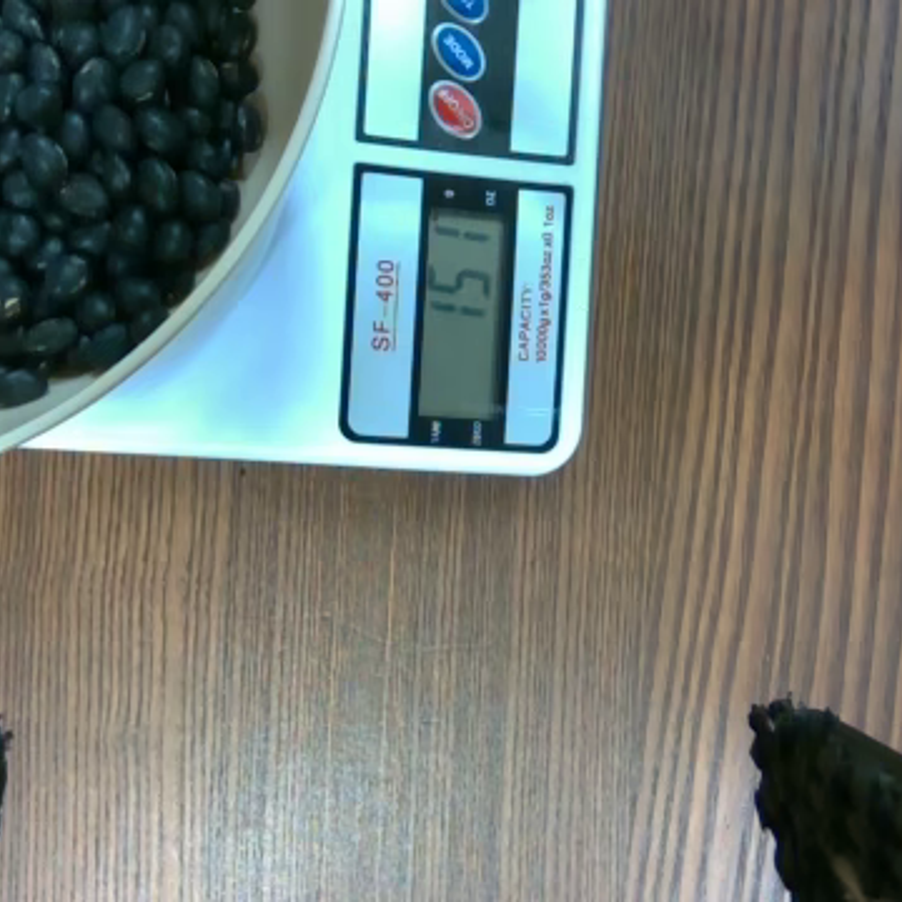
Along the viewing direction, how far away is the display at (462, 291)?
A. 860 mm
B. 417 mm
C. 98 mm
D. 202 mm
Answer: D. 202 mm
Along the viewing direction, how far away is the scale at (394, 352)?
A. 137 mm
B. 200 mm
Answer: B. 200 mm
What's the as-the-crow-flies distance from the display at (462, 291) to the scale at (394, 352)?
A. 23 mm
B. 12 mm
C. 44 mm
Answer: A. 23 mm
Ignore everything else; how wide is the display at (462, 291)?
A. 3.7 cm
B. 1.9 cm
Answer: B. 1.9 cm
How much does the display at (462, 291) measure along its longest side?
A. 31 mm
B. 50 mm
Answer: B. 50 mm
